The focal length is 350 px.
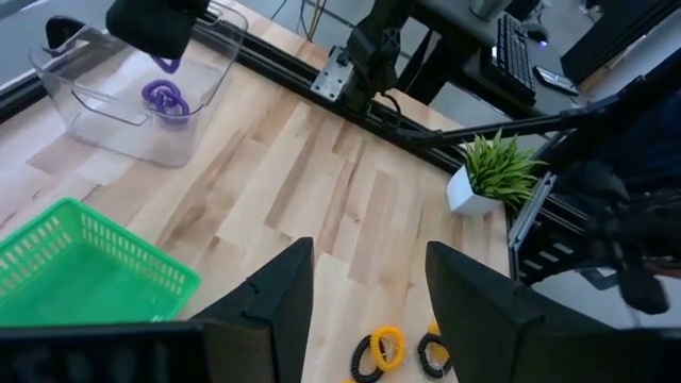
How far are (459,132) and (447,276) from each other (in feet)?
1.89

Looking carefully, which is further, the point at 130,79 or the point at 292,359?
the point at 130,79

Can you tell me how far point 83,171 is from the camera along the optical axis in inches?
15.73

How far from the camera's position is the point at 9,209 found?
349 mm

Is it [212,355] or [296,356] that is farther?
[296,356]

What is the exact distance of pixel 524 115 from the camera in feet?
2.87

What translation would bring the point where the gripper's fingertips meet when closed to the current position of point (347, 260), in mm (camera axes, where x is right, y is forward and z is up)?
(-5, 364, -71)

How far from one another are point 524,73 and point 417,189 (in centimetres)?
53.0

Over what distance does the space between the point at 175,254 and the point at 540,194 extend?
589 millimetres

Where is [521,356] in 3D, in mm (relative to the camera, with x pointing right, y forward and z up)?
(31, 60, -29)

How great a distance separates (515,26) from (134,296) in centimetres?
122.6

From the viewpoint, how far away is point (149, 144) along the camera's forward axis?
0.41m

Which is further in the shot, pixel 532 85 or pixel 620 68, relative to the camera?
pixel 620 68

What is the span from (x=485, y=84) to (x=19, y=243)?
2.993 ft

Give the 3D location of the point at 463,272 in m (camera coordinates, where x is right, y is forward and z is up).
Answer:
(0.029, 0.082, -0.019)

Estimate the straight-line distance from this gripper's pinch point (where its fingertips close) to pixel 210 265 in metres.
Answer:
0.34

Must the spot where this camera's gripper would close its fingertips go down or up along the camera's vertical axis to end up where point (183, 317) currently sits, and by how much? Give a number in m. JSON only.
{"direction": "down", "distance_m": 0.109}

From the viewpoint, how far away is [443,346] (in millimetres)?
450

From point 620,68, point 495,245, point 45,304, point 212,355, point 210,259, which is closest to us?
point 212,355

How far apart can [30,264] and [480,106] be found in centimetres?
93.4

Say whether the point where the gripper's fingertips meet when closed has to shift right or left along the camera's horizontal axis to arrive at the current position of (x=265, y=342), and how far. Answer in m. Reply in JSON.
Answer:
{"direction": "left", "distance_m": 0.023}

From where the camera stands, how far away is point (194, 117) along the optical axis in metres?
0.38

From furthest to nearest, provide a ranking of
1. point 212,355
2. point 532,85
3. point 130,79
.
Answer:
point 532,85 > point 130,79 > point 212,355

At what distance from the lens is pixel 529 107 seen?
86.5 cm

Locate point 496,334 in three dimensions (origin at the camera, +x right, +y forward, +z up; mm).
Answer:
(30, 68, -28)

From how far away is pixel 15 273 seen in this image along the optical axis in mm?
305

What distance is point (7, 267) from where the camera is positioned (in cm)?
29.6
